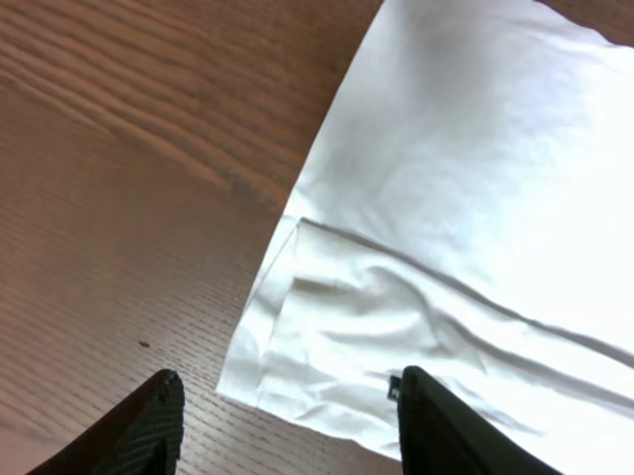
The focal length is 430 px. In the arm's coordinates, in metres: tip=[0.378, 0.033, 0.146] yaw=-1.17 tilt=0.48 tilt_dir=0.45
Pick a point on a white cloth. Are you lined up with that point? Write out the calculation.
White cloth: at (484, 255)
Going straight down, the gripper lands at: (285, 302)
Error right in the image: about 0.115 m
Error up in the image: about 0.030 m
Image right, in the arm's axes = (cos(yaw), sin(yaw)) = (cos(-1.17), sin(-1.17)) = (0.390, -0.921)
Image up, in the arm's axes = (-sin(yaw), cos(yaw)) = (0.921, 0.390)
Move = error right * image right + error up * image up = 0.115 * (0.390, -0.921) + 0.030 * (0.921, 0.390) = (0.072, -0.094) m
Target = tip + move = (0.378, 0.033) + (0.072, -0.094) = (0.450, -0.061) m
Length of the move = sqrt(0.072^2 + (-0.094)^2) = 0.118 m
Lined up (within 0.02 m)? 0.118 >= 0.02, so no
